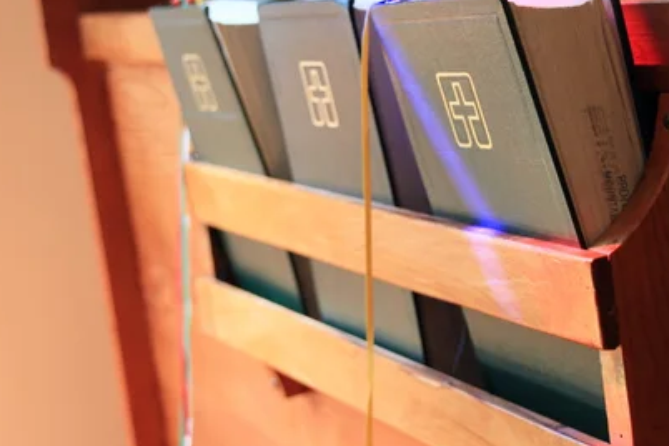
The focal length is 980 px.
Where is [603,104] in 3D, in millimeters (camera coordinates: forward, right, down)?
(541, 150, -66)

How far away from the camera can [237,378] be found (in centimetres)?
107

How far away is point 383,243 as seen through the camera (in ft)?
2.25

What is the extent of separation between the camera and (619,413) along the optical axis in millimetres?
547

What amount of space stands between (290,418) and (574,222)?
51 cm

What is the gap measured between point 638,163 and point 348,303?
31 centimetres

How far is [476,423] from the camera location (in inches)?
25.6

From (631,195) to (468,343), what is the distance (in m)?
0.22

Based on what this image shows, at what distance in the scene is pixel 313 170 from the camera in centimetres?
78

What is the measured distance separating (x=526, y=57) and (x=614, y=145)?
2.9 inches

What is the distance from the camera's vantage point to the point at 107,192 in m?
1.22

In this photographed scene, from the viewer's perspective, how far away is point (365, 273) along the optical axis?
0.72 m

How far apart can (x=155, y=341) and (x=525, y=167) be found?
2.59 feet

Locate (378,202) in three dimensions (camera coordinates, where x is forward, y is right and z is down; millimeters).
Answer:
(716, 32, -15)

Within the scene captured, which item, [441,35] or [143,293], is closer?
[441,35]

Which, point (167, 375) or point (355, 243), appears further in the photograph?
point (167, 375)

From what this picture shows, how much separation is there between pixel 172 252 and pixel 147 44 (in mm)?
244

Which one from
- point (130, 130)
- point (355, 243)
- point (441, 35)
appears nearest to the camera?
point (441, 35)

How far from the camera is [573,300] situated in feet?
1.76

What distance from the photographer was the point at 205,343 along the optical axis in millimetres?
1120

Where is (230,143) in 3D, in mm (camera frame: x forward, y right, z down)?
(886, -93, -71)

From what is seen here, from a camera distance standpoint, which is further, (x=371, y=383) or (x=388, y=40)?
(x=371, y=383)

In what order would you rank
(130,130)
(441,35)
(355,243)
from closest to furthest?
(441,35), (355,243), (130,130)
